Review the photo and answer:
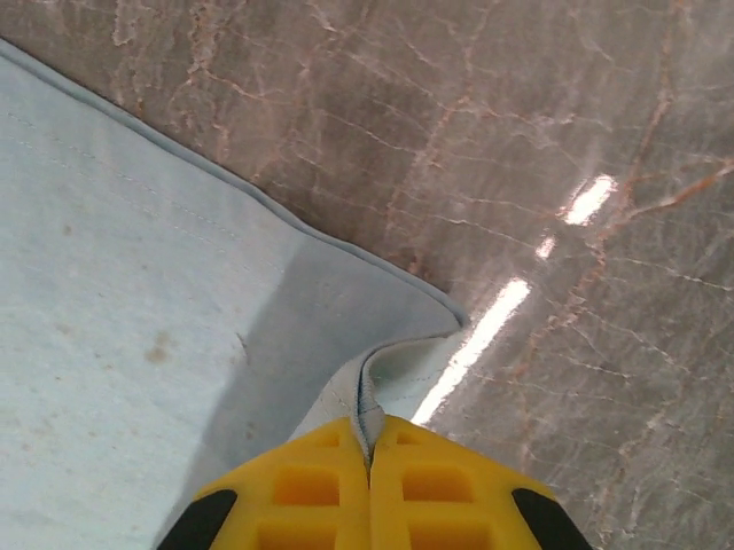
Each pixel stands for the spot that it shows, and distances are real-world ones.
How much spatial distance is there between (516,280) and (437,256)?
0.088 feet

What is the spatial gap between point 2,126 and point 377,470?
144 millimetres

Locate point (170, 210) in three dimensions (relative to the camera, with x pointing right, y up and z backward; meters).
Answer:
(-0.062, 0.019, -0.137)

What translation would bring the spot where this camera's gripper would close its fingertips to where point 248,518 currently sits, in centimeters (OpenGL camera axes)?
(-1.6, 0.3, 3.6)

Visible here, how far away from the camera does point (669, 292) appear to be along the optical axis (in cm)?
14.4

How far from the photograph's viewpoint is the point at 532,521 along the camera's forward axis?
56mm

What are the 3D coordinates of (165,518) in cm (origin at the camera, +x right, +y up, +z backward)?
(-8.0, -9.7, -17.3)

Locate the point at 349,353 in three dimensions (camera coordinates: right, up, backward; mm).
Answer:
(-8, -28, -151)

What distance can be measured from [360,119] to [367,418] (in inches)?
3.28

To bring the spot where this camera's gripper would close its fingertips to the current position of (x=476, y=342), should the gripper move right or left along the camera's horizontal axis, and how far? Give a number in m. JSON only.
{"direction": "right", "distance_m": 0.035}

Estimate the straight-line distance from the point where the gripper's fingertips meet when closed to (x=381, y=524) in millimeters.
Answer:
38

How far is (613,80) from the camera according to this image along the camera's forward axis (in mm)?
125

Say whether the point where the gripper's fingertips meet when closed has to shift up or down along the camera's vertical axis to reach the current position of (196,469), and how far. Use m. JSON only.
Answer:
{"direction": "down", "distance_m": 0.039}

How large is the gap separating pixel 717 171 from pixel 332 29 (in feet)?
0.39

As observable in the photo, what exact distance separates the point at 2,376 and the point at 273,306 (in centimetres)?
10.0

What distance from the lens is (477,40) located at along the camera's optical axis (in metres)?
0.12

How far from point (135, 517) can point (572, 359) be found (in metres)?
0.17

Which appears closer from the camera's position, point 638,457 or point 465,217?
point 465,217

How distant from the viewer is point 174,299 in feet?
0.48

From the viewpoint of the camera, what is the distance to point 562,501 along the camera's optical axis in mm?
170

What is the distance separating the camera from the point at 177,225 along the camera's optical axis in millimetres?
138

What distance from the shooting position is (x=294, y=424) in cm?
16.0

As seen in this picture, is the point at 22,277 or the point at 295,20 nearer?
the point at 295,20

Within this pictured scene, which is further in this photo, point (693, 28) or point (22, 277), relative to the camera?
point (22, 277)

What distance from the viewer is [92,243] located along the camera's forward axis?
14.0 centimetres
